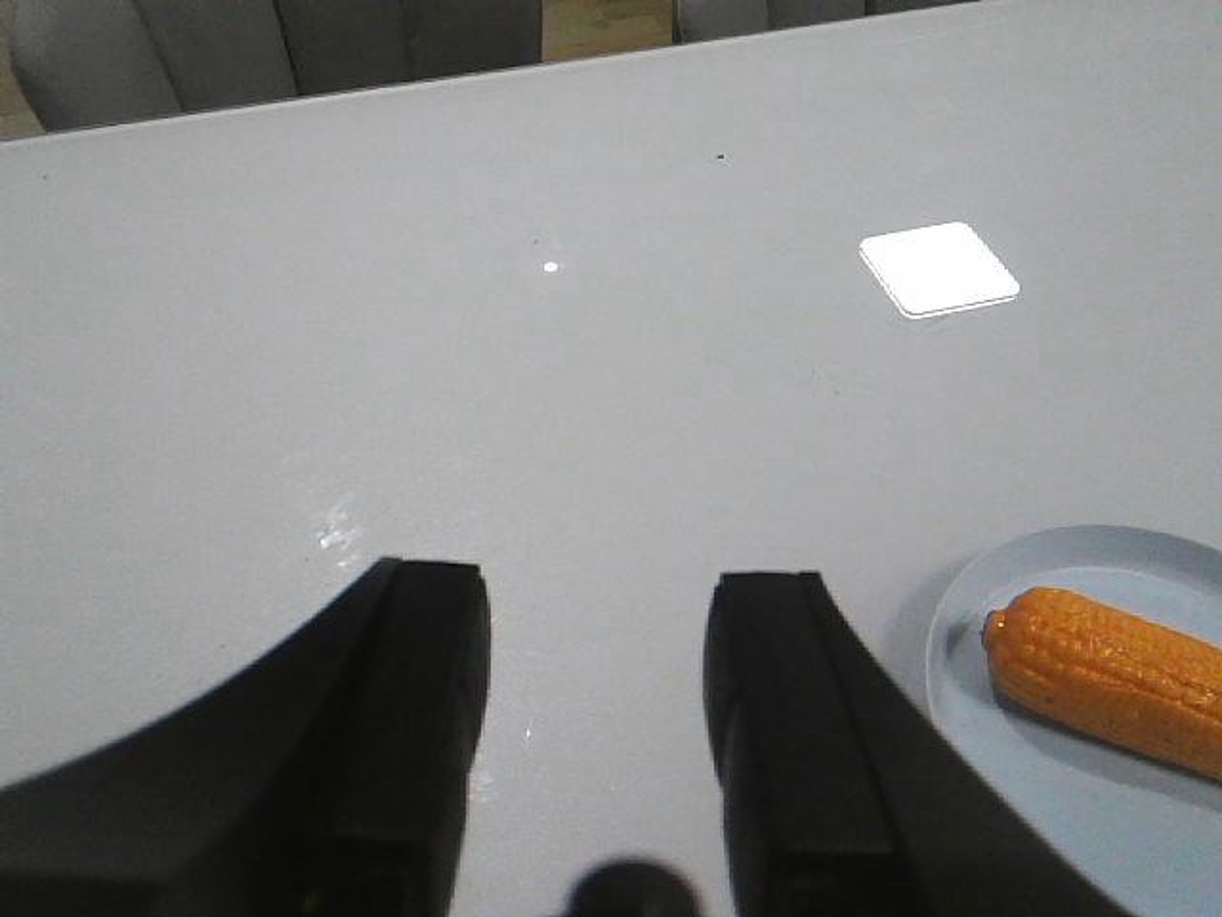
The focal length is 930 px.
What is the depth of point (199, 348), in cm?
56.2
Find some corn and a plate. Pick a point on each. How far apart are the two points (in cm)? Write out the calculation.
Corn: at (1110, 673), depth: about 35.5 cm
Plate: at (1131, 820), depth: about 34.9 cm
Difference in the image plane: about 5.3 cm
Depth difference = 35.5 - 34.9 = 0.6 cm
Total distance = sqrt(difference in the image plane^2 + depth difference^2) = sqrt(5.3^2 + 0.6^2) = 5.3 cm
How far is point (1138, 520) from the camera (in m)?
0.448
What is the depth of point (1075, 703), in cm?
35.9
